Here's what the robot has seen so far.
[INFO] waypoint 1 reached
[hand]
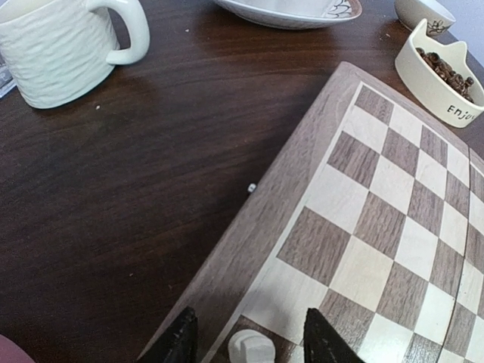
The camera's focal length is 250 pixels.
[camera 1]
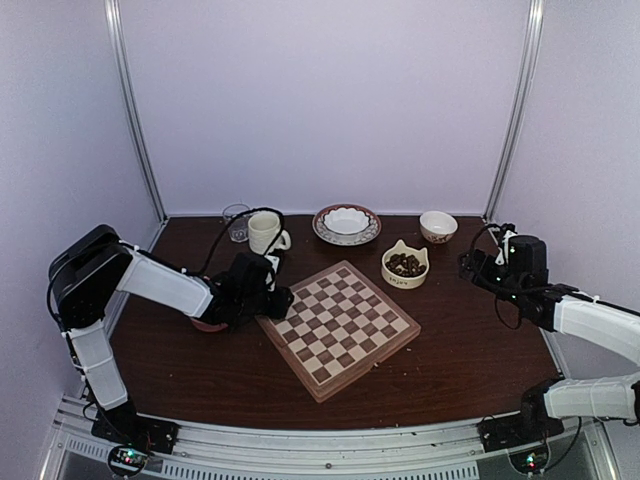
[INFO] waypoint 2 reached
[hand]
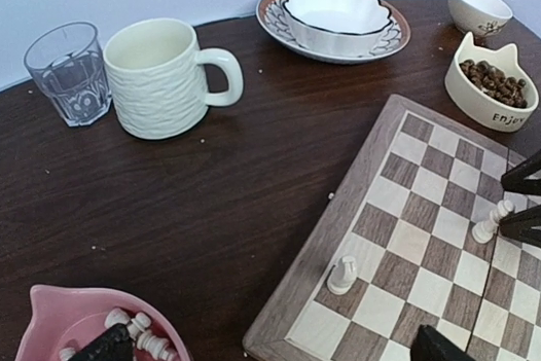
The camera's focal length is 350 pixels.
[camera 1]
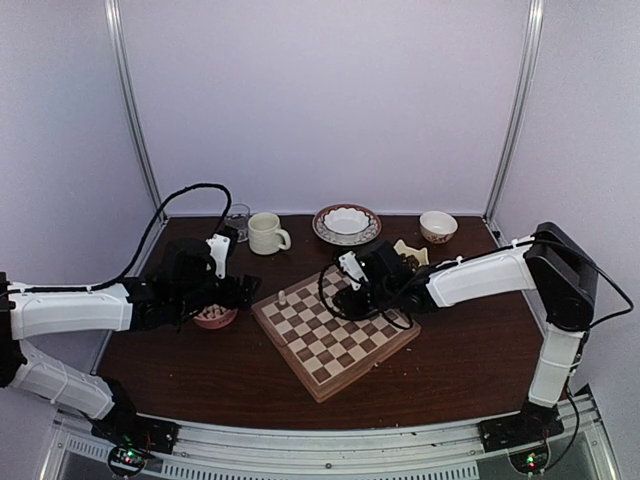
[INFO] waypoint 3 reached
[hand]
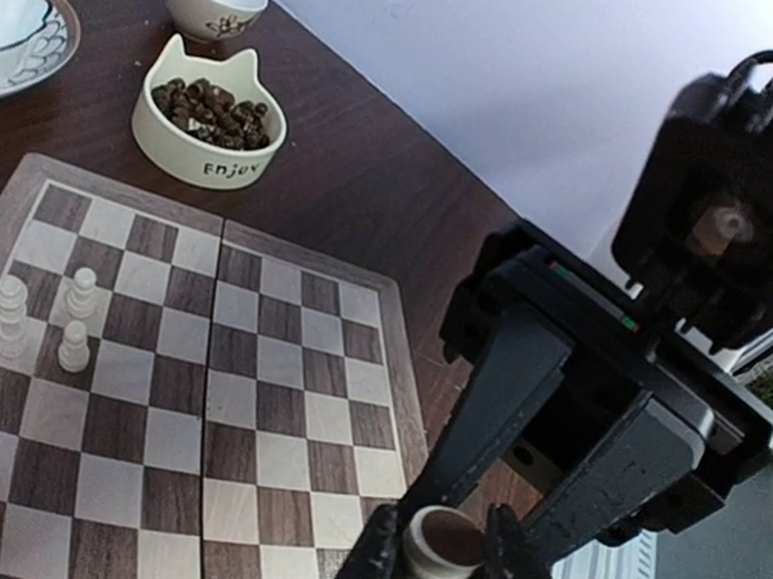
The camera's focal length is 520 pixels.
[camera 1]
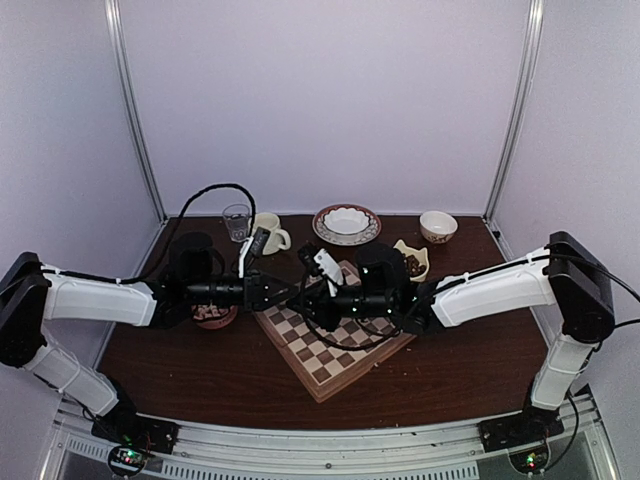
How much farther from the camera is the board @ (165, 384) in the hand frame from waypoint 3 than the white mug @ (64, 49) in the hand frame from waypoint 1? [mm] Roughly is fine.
104mm
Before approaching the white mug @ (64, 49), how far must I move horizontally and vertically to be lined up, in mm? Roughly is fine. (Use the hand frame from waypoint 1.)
left: 130mm, up: 123mm
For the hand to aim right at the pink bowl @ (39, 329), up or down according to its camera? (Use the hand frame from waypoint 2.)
down
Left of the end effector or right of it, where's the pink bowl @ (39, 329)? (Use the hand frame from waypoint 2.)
left
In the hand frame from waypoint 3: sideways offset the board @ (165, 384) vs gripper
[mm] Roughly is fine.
left: 140mm
